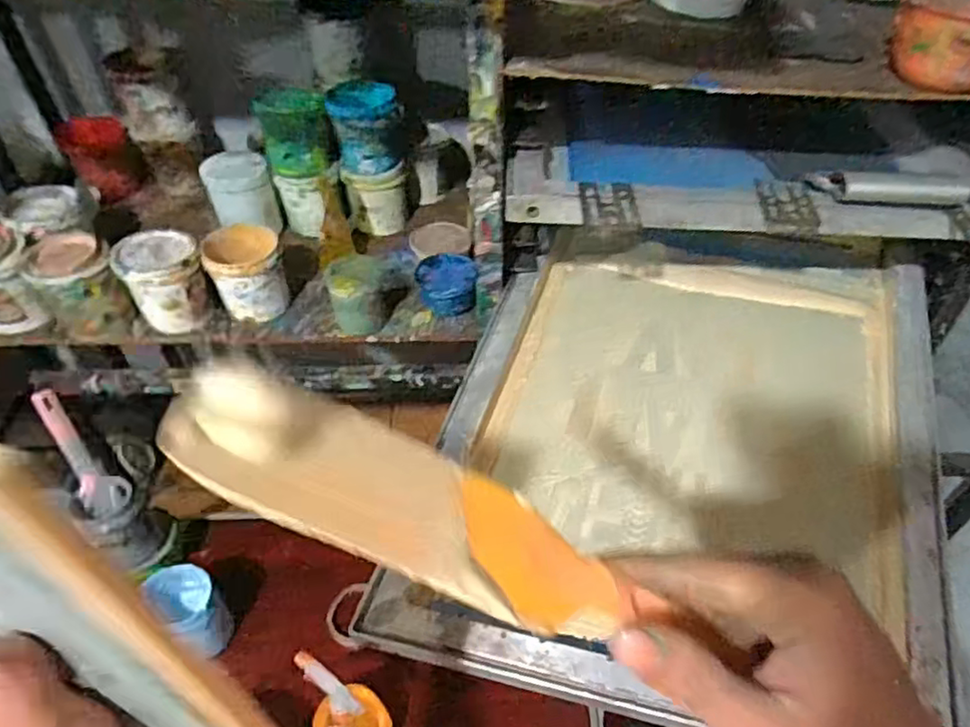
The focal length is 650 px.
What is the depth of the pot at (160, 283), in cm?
110.9
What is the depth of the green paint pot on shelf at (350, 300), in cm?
114.3
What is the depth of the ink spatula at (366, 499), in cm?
18.4
